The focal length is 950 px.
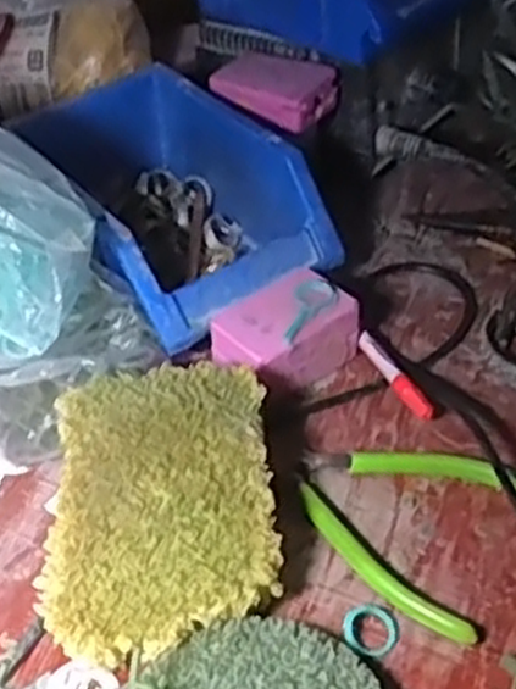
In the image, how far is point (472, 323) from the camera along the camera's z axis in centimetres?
54.1

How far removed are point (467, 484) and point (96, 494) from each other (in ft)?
0.58

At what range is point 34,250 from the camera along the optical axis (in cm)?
42.7

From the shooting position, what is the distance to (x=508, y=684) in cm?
37.0

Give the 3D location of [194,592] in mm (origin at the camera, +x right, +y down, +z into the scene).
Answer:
(-26, 100, 375)

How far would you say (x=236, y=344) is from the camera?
478 mm

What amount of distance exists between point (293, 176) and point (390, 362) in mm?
118

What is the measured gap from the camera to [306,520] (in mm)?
432

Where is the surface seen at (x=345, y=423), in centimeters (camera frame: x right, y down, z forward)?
(4.5, 4.1, 48.3)

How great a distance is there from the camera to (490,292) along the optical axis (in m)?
0.55

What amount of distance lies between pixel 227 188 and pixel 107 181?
76 millimetres

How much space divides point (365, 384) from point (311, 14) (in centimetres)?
22.8

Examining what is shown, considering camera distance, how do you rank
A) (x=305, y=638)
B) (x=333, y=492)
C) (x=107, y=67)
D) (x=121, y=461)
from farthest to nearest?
(x=107, y=67)
(x=333, y=492)
(x=121, y=461)
(x=305, y=638)

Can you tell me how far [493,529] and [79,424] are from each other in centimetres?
19.5

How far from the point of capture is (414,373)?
19.59 inches

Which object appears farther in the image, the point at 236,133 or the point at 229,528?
the point at 236,133

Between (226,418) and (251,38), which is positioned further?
(251,38)

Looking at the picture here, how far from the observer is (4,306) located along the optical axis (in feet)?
1.42

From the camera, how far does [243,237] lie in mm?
599

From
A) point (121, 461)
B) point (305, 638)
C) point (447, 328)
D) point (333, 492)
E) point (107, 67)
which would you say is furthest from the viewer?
point (107, 67)

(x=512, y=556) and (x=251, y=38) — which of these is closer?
(x=512, y=556)

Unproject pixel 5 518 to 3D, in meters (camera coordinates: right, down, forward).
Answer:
(-0.120, 0.083, 0.445)

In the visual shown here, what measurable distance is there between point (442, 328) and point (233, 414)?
164 millimetres
